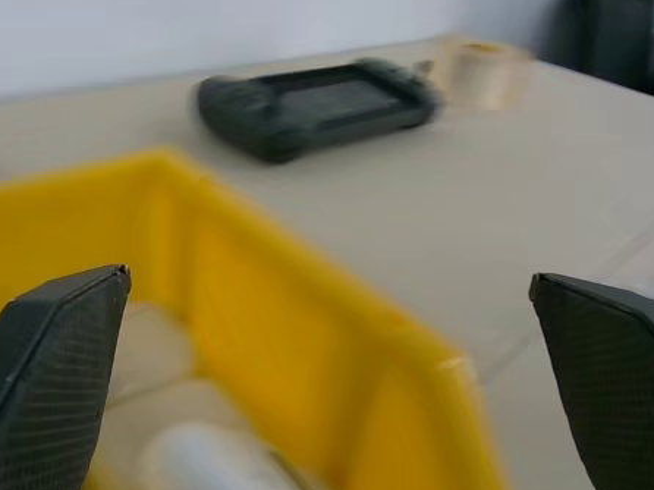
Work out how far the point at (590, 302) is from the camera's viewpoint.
About 85 mm.
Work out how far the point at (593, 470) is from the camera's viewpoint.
About 82 mm.
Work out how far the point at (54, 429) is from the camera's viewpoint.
About 67 mm.
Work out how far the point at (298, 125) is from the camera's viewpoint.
About 464 mm.
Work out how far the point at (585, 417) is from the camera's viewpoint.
About 85 mm.
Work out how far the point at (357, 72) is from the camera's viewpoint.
About 607 mm.
